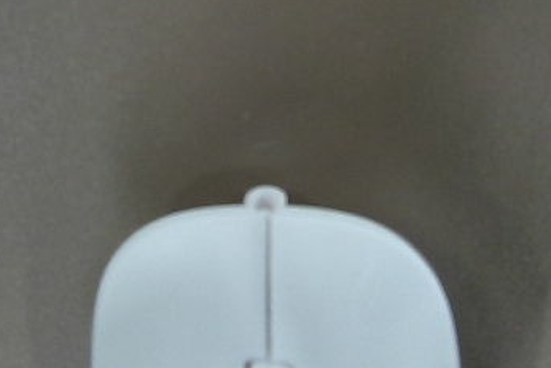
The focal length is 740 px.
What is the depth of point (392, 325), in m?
0.115
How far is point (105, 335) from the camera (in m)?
0.123
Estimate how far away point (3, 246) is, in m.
0.137
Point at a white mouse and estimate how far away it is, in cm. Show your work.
Pixel: (273, 338)
Opposite edges: (94, 330), (454, 330)
Span in the image = 454 - 94 = 360 px
Physical span: about 5.8 cm
Depth = focal length * physical span / span in the image = 740 * 5.8 / 360 = 11.9 cm
